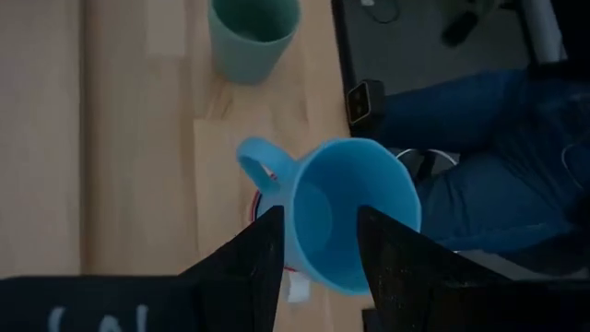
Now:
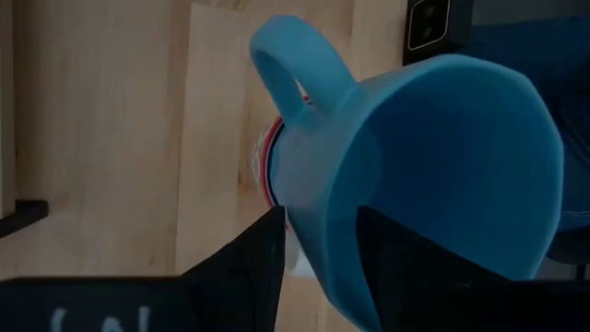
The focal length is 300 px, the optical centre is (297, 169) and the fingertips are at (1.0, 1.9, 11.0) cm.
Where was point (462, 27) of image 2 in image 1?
[379, 104]
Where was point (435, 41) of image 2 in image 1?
[365, 115]
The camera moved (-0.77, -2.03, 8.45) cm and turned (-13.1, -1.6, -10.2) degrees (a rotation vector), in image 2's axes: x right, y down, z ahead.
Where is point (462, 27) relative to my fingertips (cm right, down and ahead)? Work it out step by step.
Match in image 1: (379, 104)
Lens distortion: small
Corrected for the turn = (379, 104) rotated by (13.1, 1.6, 10.2) degrees = (412, 45)
Parallax in x = 412 - 462 = -50 px
Pixels from centre = 412 - 297 = 115 px
Depth = (focal length * move right - pixels from centre * move ahead) / parallax = (300 * (-0.77) - 115 * 8.45) / (-50) = (-231 - 971.75) / (-50) = -1202.75 / (-50) = 24.1 cm
Right of the camera ~ 13.5 cm
Down from the camera ~ -11.5 cm
Offset = (right, down, depth) - fingertips = (13.5, -11.5, 24.1) - (1.0, 1.9, 11.0) = (12.5, -13.4, 13.1) cm
Would the fingertips close on that exact spot? no
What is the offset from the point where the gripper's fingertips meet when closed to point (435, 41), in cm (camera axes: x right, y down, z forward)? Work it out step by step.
Match in image 1: (365, 115)
Lens distortion: small
Corrected for the turn = (365, 115) rotated by (13.1, 1.6, 10.2) degrees = (394, 55)
Parallax in x = 394 - 435 = -41 px
Pixels from centre = 394 - 297 = 97 px
Depth = (focal length * move right - pixels from centre * move ahead) / parallax = (300 * (-0.77) - 97 * 8.45) / (-41) = (-231 - 819.65) / (-41) = -1050.65 / (-41) = 25.6 cm
Right of the camera ~ 12.0 cm
Down from the camera ~ -11.1 cm
Offset = (right, down, depth) - fingertips = (12.0, -11.1, 25.6) - (1.0, 1.9, 11.0) = (11.0, -13.0, 14.6) cm
Would the fingertips close on that exact spot? no
